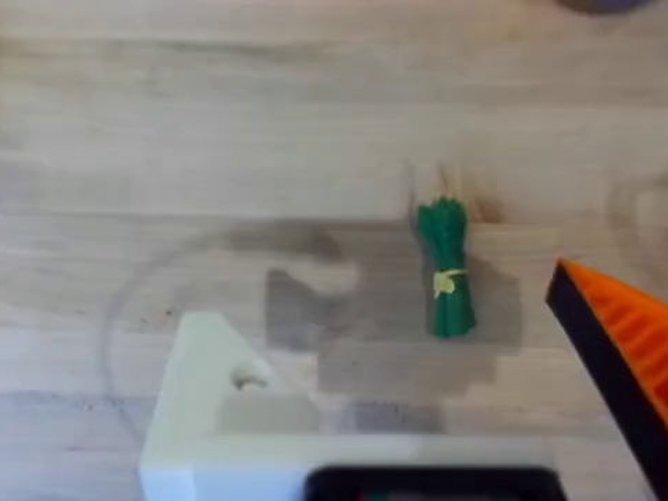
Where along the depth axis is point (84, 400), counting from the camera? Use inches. I'd estimate 14.8 in.
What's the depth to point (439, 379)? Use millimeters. I'd say 378 mm.
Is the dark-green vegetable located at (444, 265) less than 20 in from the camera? yes
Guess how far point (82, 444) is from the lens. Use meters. That's 0.374 m.
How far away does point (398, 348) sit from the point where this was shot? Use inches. 14.9 in or so.
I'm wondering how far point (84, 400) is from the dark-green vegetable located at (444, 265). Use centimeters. About 28.7 cm, straight-line.
